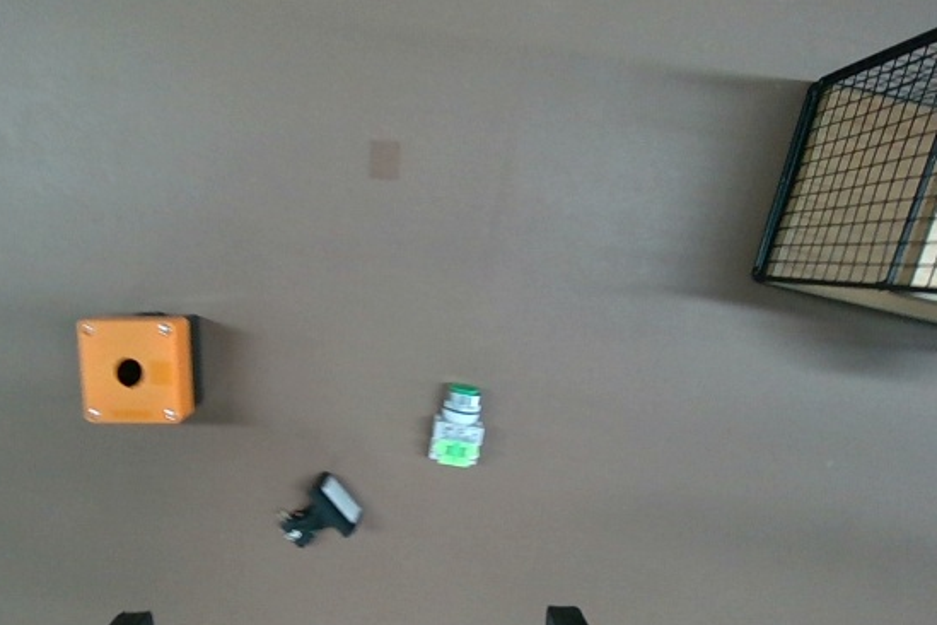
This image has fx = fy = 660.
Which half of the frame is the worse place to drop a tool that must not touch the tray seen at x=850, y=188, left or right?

right

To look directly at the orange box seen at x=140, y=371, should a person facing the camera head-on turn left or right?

right

